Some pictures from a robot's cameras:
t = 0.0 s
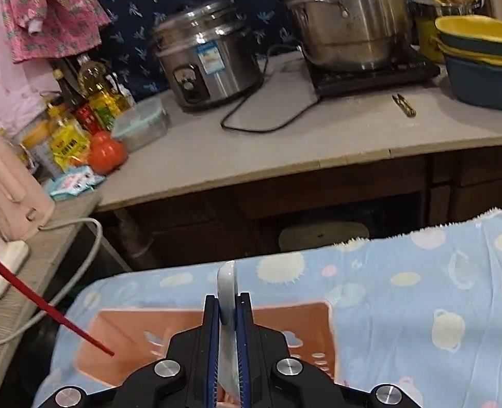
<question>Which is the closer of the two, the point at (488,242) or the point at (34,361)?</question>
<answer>point at (488,242)</answer>
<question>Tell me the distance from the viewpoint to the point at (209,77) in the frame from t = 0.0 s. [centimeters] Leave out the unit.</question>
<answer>72.6</answer>
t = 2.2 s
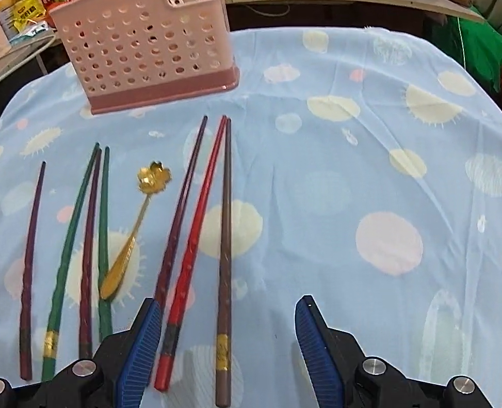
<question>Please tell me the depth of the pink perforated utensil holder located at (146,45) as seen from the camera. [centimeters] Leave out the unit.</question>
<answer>29.0</answer>
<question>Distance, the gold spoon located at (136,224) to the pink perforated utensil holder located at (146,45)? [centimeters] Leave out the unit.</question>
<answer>19.1</answer>
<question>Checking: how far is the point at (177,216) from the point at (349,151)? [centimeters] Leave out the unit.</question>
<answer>14.4</answer>
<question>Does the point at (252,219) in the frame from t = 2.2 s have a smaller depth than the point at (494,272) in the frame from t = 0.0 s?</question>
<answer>yes</answer>
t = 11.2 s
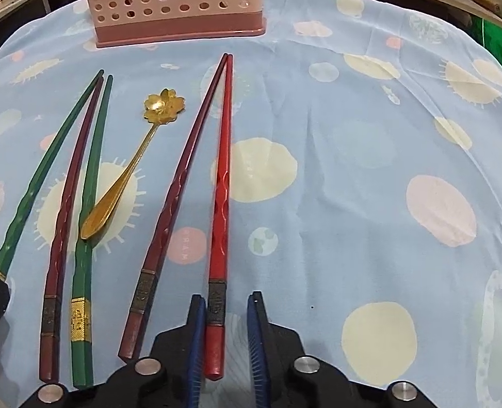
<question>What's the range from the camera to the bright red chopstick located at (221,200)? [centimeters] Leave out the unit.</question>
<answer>15.7</answer>
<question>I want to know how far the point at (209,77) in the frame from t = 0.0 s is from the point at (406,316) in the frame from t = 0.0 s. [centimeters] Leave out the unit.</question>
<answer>66.4</answer>
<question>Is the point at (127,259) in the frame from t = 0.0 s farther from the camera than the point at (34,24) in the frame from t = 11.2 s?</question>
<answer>yes</answer>
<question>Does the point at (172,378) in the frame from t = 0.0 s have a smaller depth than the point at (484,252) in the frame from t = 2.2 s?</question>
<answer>yes</answer>
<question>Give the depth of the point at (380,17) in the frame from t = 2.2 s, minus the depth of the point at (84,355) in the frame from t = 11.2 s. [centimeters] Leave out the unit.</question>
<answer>56.8</answer>
